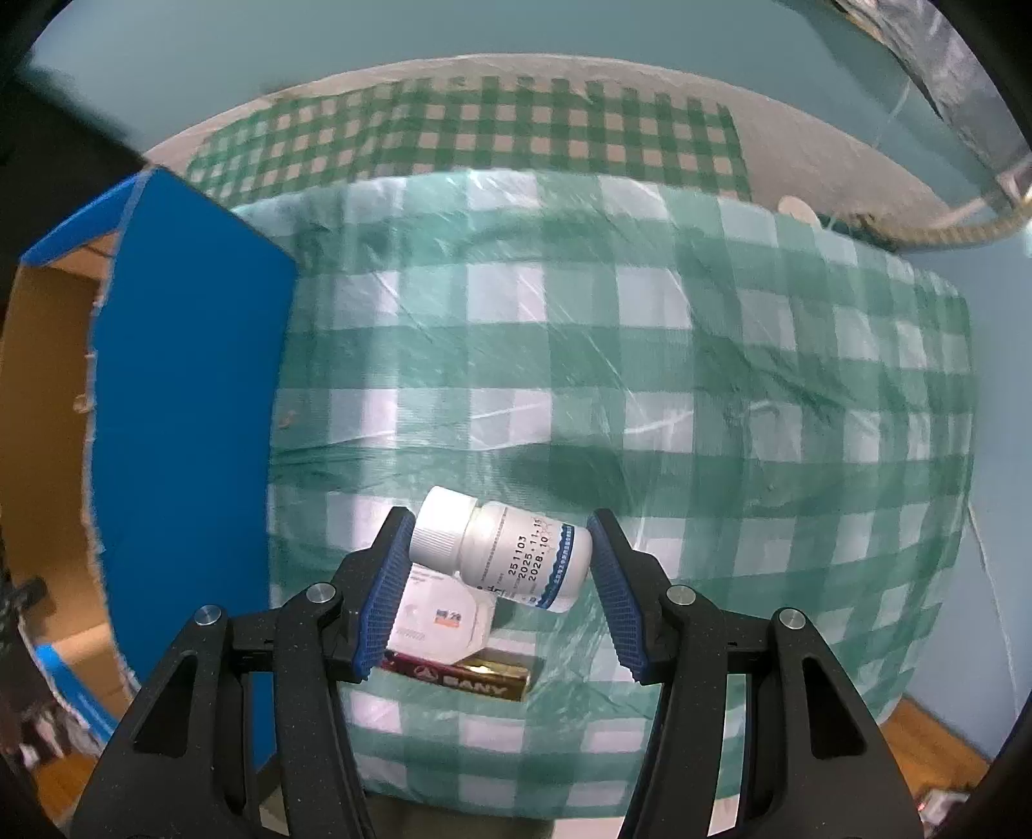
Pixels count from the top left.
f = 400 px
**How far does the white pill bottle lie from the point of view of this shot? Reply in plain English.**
The white pill bottle has a depth from the camera of 4.2 in.

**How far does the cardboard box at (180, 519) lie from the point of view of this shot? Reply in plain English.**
The cardboard box at (180, 519) has a depth from the camera of 4.6 in.

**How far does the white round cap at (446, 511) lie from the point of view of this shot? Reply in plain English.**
The white round cap at (446, 511) has a depth from the camera of 4.4 in.

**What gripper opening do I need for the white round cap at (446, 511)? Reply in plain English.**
The white round cap at (446, 511) is roughly 0.5 in across.

